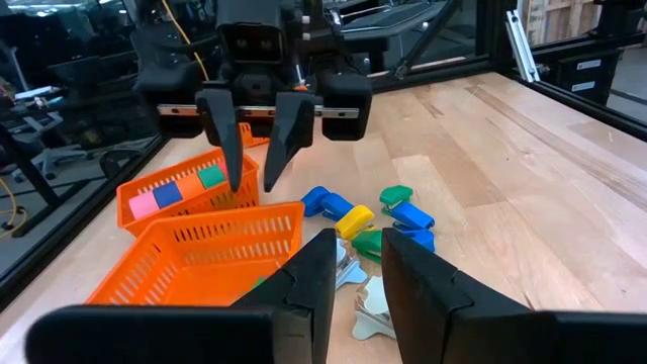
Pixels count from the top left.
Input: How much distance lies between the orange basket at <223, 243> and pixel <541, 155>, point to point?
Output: 383 millimetres.
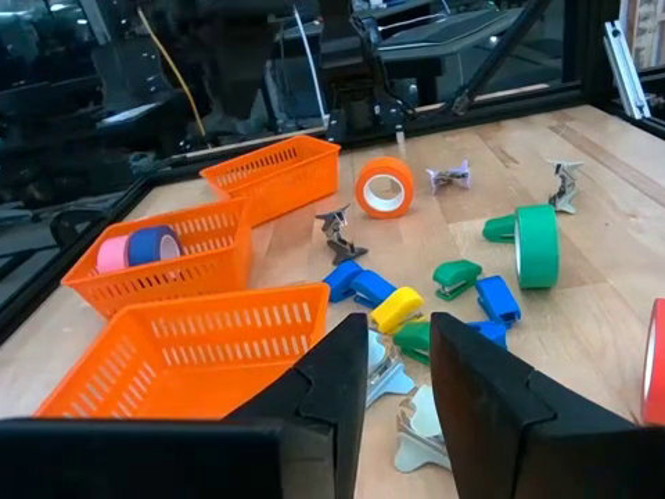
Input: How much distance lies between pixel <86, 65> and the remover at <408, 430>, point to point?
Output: 3169 millimetres.
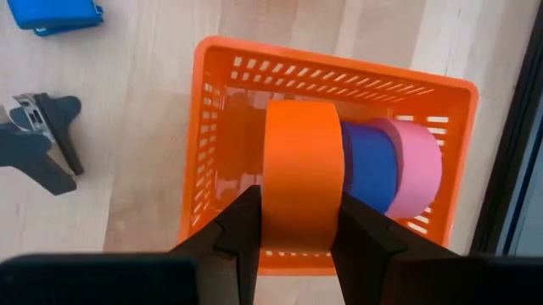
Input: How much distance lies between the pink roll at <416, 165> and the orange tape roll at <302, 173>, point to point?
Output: 89 millimetres.
